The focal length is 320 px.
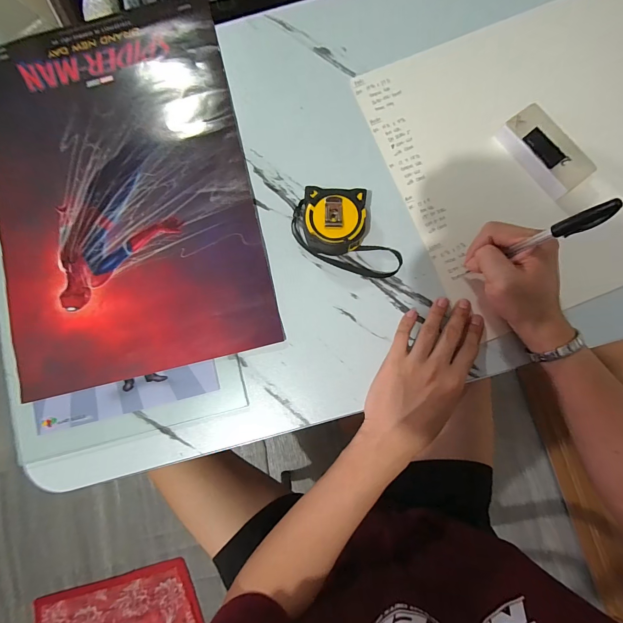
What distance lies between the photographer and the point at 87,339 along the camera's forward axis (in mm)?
362

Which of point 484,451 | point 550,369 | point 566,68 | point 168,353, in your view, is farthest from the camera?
point 484,451

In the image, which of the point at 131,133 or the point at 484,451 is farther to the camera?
the point at 484,451

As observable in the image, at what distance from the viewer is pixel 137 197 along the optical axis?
0.38 metres

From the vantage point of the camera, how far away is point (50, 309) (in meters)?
0.37

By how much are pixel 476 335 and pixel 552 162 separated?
209 mm

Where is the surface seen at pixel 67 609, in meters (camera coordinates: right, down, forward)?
(-0.736, 0.902, 0.919)

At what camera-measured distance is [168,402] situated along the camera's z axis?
0.35m

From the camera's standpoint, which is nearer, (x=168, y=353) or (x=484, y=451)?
(x=168, y=353)

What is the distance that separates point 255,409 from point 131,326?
0.17m

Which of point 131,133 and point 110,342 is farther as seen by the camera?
point 131,133

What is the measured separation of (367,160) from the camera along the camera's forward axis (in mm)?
387

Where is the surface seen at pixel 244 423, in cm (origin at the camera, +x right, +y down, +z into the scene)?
(-7.4, 12.3, 34.3)

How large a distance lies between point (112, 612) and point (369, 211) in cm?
131.4

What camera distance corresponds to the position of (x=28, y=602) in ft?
3.09

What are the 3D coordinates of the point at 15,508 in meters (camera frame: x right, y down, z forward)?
(-0.937, 0.627, 0.982)

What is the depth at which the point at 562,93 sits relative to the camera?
1.279 ft

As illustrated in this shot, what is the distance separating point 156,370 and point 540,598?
415 millimetres

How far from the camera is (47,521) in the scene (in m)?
0.97

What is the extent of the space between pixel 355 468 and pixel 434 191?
12.41 inches

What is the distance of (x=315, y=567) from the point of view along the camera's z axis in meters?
0.30

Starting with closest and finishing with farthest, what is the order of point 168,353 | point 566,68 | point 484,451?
point 168,353, point 566,68, point 484,451

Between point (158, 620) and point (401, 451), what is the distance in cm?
111.0
